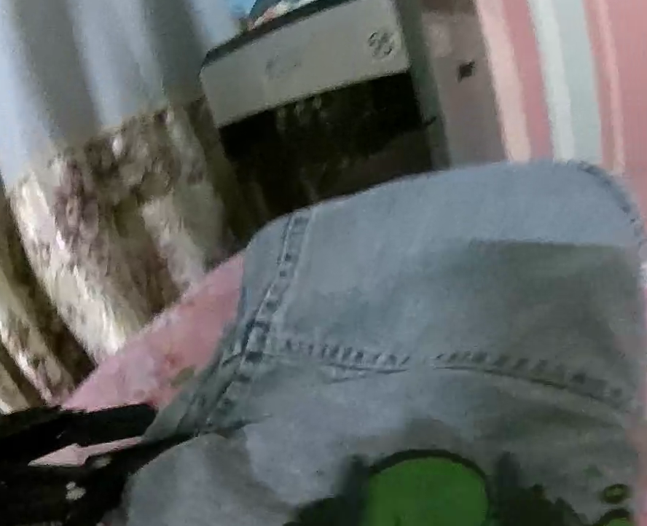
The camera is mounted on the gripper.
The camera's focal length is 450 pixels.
Query: 400 mm: is the spot at pixel (267, 17) farther than that from the camera?
A) Yes
B) No
Result: A)
Query: Can you tell how far the spot at pixel (429, 72) is from the camera?
A) 243 mm
B) 117 mm
C) 504 mm
D) 1046 mm
Result: C)
Query: How far away from the viewer does the spot at pixel (111, 110) sit?
A) 662 mm
B) 467 mm
Result: A)
